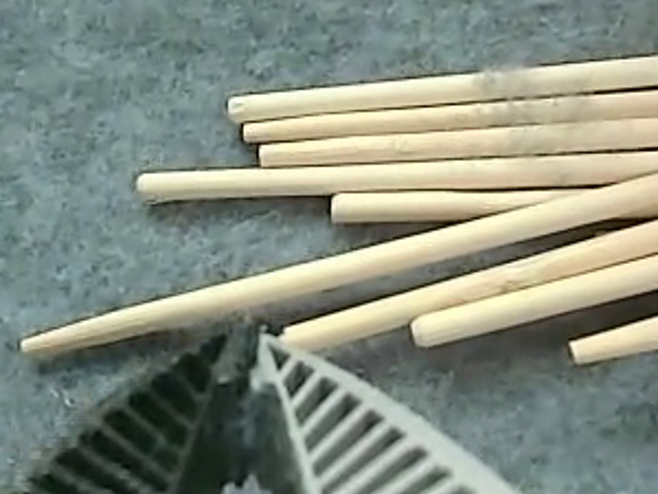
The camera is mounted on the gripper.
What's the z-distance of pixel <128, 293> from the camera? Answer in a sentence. The camera depth at pixel <128, 293> is 19.5 cm.
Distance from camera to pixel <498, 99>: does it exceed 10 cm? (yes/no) Yes
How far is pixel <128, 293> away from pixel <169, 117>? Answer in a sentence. Measured in 3D, the distance from pixel <128, 293> to pixel <169, 117> is 3.9 cm.
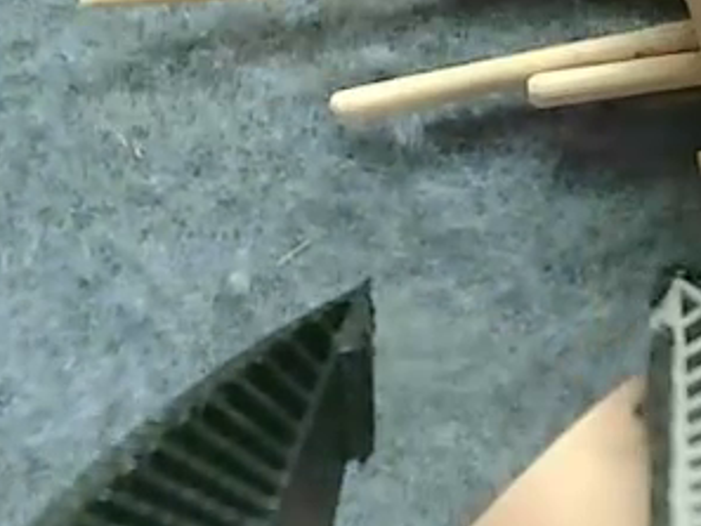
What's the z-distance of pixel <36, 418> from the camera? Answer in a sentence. The camera depth at pixel <36, 418> is 18.3 cm.
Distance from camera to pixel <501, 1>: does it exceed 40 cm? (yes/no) No
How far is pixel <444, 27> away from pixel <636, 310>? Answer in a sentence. Measured in 3D, the distance from pixel <444, 27> to pixel <636, 310> is 5.7 cm.
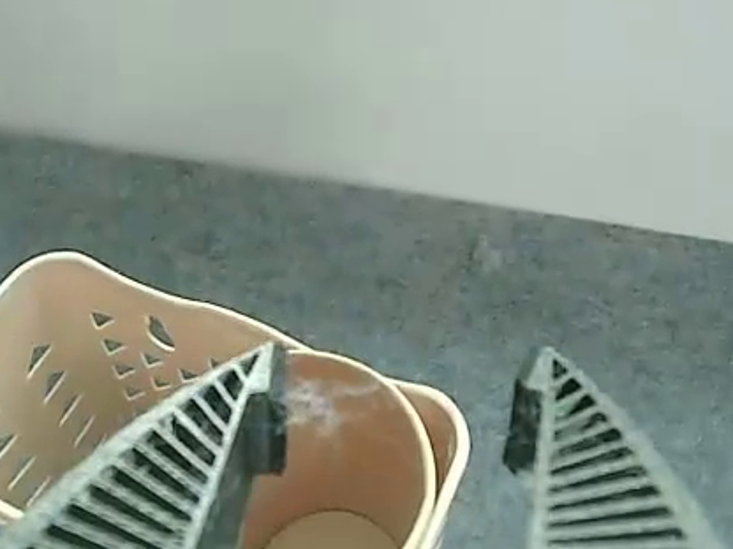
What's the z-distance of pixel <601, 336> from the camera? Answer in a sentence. The camera depth at pixel <601, 336> is 41.2 cm.
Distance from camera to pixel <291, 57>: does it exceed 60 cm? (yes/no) No
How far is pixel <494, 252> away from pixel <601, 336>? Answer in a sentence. Measured in 3D, the distance from pixel <494, 252> to pixel <601, 336> is 7.4 cm.
